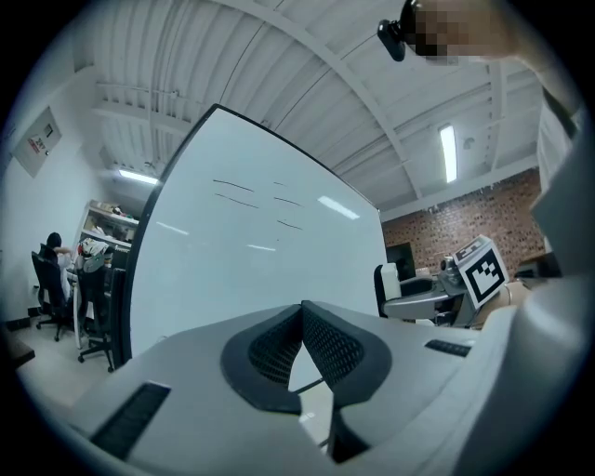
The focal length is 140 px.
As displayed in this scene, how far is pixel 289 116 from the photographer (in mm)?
1299

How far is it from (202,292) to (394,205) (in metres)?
3.573

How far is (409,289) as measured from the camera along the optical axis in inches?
8.37

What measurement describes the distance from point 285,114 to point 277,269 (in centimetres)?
173.5

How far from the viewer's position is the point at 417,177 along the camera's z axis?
6.195 ft

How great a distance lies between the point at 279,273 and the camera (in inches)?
14.13

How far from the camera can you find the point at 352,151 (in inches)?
68.09

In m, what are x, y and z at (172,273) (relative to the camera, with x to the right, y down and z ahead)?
(-0.241, 0.069, 0.211)

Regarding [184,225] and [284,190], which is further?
[284,190]

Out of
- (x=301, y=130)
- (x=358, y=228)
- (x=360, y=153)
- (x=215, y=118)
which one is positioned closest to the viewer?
(x=215, y=118)

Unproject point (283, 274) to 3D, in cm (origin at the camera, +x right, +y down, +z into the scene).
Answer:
(-4.1, 9.9, 36.5)

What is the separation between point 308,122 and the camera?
136.8 cm

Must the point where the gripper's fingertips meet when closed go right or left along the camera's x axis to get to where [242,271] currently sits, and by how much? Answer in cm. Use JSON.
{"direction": "left", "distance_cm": 13.6}

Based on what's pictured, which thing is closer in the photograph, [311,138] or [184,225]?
[184,225]

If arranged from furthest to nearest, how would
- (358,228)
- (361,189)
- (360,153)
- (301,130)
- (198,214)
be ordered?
(361,189) > (360,153) > (301,130) > (358,228) > (198,214)

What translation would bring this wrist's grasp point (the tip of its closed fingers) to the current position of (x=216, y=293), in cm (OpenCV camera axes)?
(-17.8, 6.2, 14.5)

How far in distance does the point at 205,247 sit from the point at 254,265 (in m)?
0.116

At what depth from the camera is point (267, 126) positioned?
1.418 m

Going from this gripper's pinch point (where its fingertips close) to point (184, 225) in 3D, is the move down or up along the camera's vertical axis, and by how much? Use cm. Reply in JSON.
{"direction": "up", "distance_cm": 7.9}

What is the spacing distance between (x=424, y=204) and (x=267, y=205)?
3330 millimetres

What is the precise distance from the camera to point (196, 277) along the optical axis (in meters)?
0.238

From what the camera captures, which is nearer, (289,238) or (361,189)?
(289,238)

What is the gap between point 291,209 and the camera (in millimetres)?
440

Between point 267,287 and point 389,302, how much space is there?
26.1 cm

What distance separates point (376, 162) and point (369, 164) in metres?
0.105

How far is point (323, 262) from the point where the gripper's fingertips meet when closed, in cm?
37.5

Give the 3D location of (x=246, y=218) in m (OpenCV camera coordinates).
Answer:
(-0.130, -0.047, 0.339)
